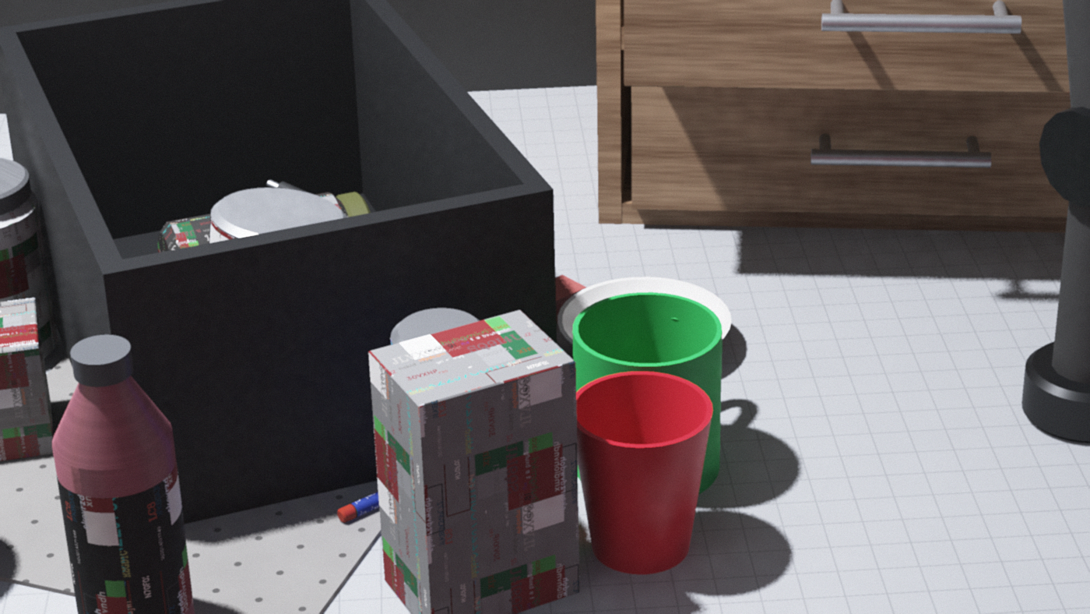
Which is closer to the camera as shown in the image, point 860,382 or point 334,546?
point 334,546

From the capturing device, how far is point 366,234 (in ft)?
4.11

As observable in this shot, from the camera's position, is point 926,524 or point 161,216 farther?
point 161,216

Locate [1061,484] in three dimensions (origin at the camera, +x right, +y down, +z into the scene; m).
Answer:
(0.304, 0.104, 1.317)

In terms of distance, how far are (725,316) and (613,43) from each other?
0.22m

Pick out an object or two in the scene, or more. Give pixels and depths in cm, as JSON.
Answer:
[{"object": "cup", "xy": [641, 478], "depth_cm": 120.6}]

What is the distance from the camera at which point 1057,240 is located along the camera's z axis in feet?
5.20

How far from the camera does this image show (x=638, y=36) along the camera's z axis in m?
1.44

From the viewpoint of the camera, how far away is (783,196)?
62.46 inches

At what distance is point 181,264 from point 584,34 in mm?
670

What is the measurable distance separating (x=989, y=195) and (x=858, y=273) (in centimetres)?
11.2

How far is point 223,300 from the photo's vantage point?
4.062 ft

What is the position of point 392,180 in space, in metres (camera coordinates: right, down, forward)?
(-0.107, -0.089, 1.571)

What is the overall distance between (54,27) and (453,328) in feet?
1.56

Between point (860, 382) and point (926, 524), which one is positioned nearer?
point (926, 524)

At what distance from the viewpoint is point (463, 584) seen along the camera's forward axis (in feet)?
3.91

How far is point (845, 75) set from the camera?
1439mm

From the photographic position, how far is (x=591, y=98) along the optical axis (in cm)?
181.7
